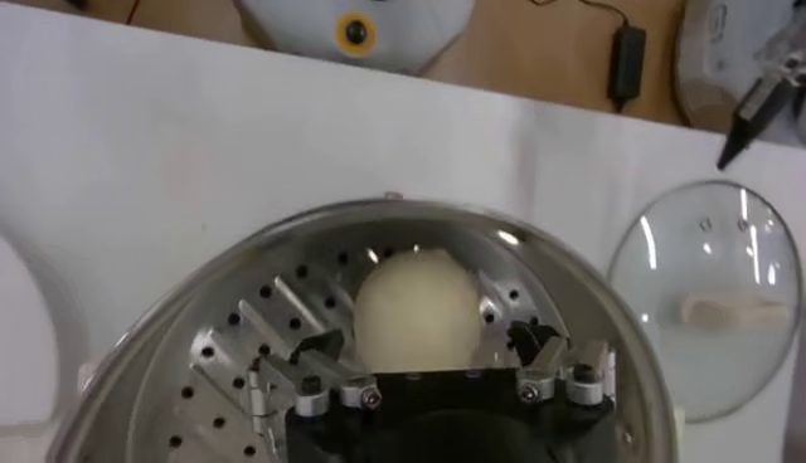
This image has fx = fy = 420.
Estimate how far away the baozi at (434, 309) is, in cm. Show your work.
Actual span ~ 6.8 cm
Edges: (355, 313), (479, 307)
Span in pixels = sqrt((479 - 355)**2 + (313 - 307)**2) = 124 px
Depth = focal length * actual span / span in pixels = 420 * 6.8 / 124 = 23.0 cm
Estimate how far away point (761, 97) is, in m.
0.301
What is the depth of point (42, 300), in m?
0.323
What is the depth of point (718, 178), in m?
0.481
